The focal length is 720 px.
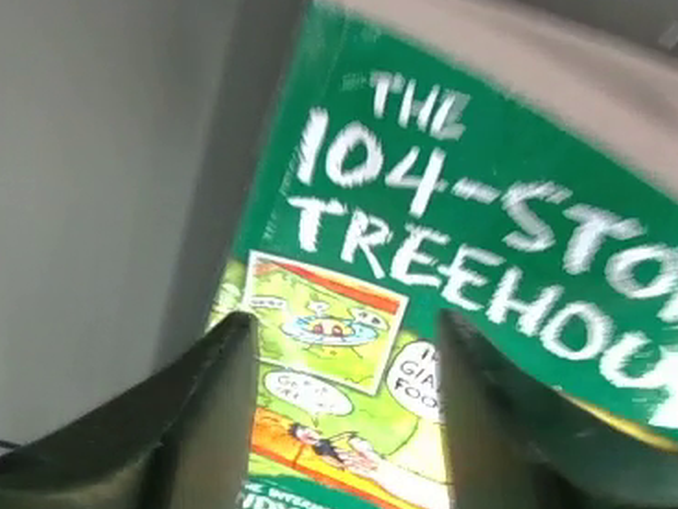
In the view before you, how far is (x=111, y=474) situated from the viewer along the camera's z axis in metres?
0.070

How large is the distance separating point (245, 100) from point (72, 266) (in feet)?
0.282

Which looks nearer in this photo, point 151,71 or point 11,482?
point 11,482

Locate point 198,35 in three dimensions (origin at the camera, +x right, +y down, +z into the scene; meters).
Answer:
(-0.034, -0.053, 0.173)

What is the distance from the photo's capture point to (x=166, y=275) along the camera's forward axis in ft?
0.739

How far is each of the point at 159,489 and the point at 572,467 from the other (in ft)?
0.153

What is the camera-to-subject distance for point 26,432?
289mm

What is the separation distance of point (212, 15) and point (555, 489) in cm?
13.7

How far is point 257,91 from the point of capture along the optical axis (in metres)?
0.181

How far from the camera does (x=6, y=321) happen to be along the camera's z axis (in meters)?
0.247

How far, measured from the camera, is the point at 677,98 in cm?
17.1

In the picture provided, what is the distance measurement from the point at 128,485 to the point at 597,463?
0.156 ft

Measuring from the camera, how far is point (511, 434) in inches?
3.52

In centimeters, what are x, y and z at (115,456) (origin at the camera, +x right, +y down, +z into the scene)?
(-2.4, 2.2, 7.8)

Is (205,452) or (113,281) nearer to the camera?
(205,452)

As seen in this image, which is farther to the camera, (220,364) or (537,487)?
(220,364)

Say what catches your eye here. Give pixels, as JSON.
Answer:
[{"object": "cover", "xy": [514, 253]}]

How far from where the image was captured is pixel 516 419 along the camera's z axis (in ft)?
0.296
